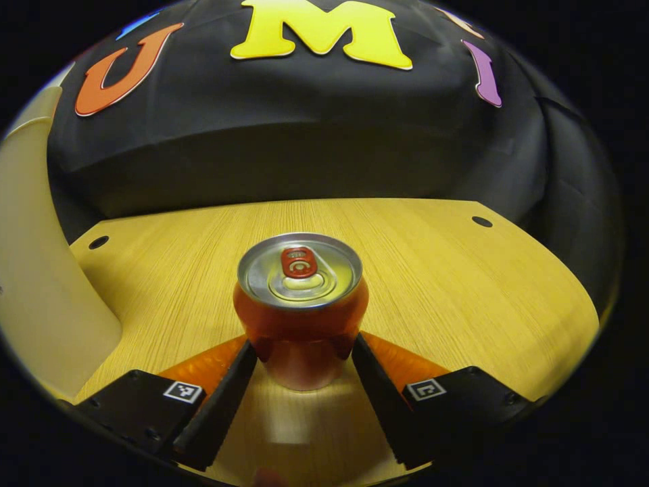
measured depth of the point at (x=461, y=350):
15 cm
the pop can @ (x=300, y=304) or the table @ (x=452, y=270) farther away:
The table
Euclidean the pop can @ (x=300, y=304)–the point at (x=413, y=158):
45 cm
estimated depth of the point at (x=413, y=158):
40 cm
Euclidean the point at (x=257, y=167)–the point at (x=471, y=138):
51 cm
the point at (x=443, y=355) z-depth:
15 cm
